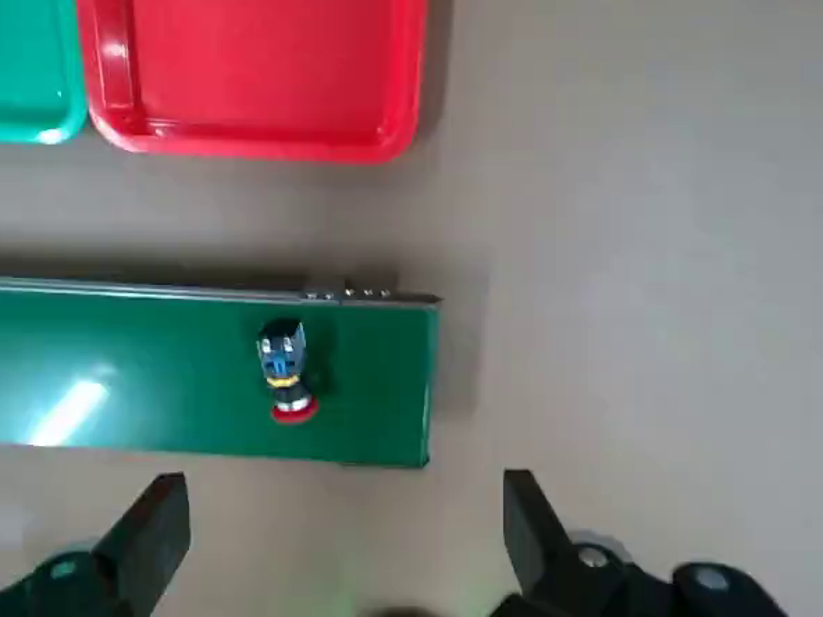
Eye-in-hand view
<question>Would moving the gripper 56 centimetres in its pointing direction leave it still before the conveyor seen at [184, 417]?</question>
<answer>No</answer>
<question>Is the target, the conveyor, left or right of where the fingers are?</question>
<answer>Left</answer>
